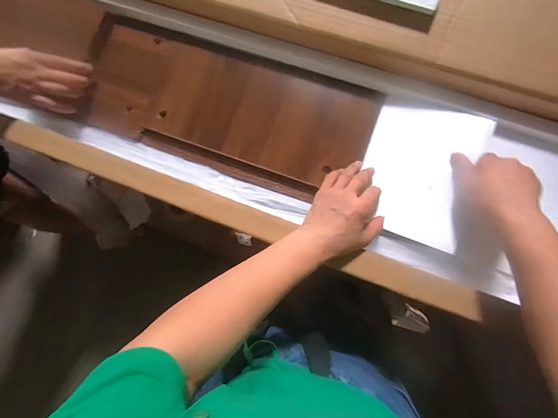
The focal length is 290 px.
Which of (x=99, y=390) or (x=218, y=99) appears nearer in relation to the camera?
(x=99, y=390)

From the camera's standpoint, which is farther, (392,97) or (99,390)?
(392,97)

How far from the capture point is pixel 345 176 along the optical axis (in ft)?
1.294

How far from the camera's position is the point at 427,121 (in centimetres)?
42.9

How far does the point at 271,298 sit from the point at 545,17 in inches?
19.82

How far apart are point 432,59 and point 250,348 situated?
481mm

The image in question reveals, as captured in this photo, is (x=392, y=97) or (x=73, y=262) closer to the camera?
(x=392, y=97)

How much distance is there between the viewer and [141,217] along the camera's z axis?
1179 millimetres

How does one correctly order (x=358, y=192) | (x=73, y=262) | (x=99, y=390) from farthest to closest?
1. (x=73, y=262)
2. (x=358, y=192)
3. (x=99, y=390)

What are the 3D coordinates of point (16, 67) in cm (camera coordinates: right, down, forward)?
(-37.8, -20.6, 42.6)

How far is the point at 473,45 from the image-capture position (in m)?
0.384

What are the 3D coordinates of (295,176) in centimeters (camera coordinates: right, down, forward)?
(2.7, -5.2, 46.0)

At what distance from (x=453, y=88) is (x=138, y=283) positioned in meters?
1.329

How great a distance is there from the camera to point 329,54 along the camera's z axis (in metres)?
0.435

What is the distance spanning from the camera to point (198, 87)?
0.481 meters

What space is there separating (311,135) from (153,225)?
0.958 metres

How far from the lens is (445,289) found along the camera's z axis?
370 millimetres

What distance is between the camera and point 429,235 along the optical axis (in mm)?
412

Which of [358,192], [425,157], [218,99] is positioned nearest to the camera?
[358,192]

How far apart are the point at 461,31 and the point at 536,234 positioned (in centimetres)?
28.1

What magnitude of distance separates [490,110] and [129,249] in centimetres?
130.7

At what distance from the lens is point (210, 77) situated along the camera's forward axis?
18.89 inches

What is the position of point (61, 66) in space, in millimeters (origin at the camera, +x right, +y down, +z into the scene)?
(-342, -226, 464)
